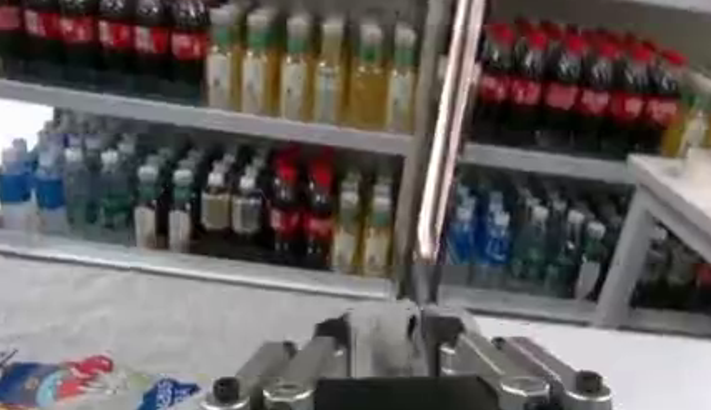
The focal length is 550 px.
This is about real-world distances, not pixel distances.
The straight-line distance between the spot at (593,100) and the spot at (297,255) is 0.705 meters.
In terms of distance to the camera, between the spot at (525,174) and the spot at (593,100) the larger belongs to the spot at (525,174).
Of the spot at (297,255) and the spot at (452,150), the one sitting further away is the spot at (297,255).
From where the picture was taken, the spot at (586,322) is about 1.202 meters away.
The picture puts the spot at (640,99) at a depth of 1.094 meters.
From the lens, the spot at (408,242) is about 1.167 meters away.
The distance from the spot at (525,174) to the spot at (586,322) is 0.390 meters.
